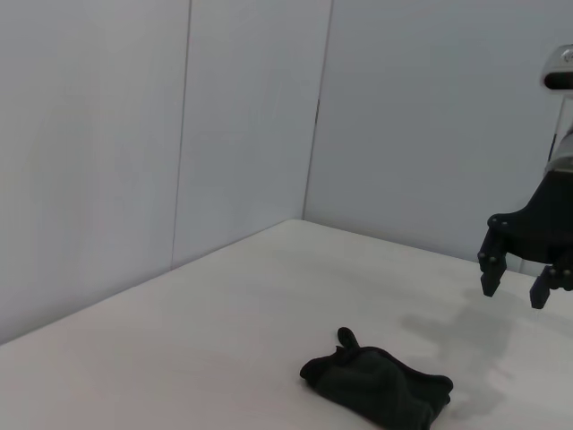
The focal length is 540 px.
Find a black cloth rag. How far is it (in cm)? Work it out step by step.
Location: (400, 398)
Edges: (323, 357), (438, 413)
Apparent size = √((438 - 323)² + (413 - 357)²) = 128 px
Real size ≈ 11.2 cm
Depth = focal length × real size / apparent size = 540 × 11.2 / 128 = 47.2 cm
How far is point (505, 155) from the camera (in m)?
0.878
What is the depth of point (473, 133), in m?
0.893
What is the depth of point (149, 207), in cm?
64.7
